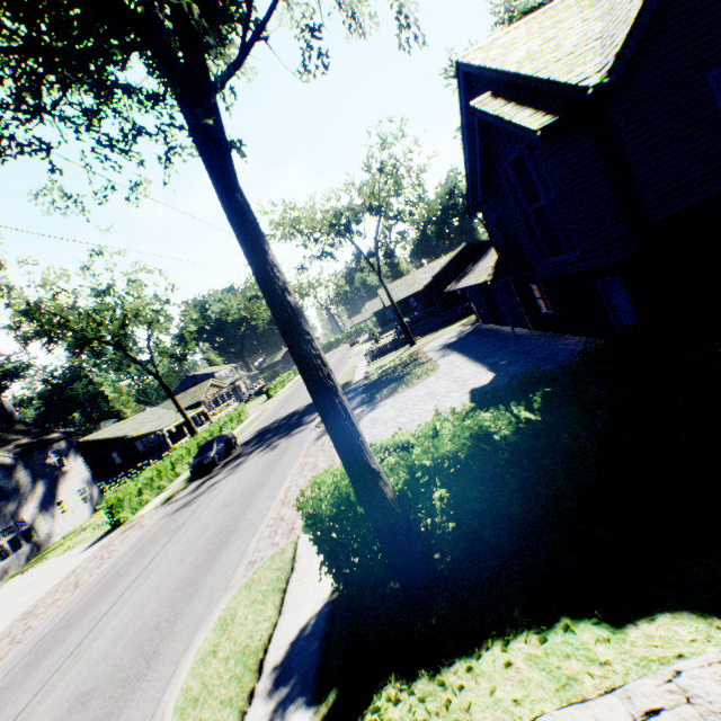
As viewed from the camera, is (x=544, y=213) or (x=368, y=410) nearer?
(x=544, y=213)

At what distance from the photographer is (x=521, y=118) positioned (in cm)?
910

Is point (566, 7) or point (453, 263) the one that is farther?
point (453, 263)

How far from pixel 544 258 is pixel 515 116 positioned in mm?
5364

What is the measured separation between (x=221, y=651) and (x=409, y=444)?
5455 mm

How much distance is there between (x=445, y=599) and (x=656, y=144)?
35.5 feet

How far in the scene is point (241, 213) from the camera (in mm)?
5695

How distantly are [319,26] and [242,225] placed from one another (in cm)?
277

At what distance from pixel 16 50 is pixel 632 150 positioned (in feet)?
42.3

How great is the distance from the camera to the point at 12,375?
188 ft

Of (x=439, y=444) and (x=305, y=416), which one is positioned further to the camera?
(x=305, y=416)

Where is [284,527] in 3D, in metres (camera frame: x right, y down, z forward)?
(-2.31, 5.07, 10.93)

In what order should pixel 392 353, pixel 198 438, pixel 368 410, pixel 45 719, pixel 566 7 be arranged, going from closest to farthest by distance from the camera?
pixel 45 719 → pixel 566 7 → pixel 368 410 → pixel 198 438 → pixel 392 353

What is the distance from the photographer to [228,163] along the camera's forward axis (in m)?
5.60

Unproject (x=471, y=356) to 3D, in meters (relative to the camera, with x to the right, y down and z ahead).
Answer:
(6.15, -0.22, 19.98)

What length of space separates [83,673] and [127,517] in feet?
49.3

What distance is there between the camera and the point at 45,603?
48.4 feet

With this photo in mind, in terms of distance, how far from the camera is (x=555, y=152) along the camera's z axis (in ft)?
30.0

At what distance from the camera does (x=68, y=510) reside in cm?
2903

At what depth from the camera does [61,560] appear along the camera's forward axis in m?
20.6

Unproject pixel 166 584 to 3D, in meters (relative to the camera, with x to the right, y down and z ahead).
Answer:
(-6.06, 6.97, 11.23)

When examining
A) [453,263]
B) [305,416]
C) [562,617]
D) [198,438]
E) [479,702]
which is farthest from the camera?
[453,263]

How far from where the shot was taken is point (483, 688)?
14.4 ft
